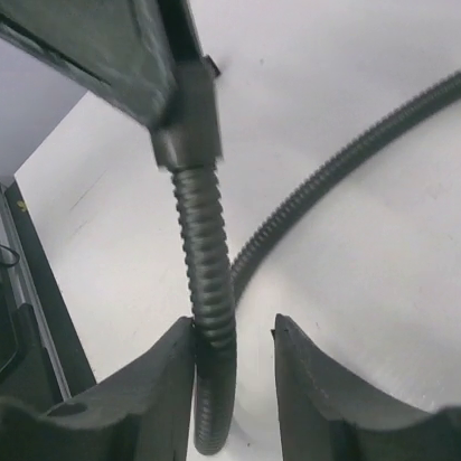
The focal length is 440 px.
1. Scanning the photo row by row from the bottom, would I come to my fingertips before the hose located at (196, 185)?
yes
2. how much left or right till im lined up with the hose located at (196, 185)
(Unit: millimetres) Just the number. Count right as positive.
-11
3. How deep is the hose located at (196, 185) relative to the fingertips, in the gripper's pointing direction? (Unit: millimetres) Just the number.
13
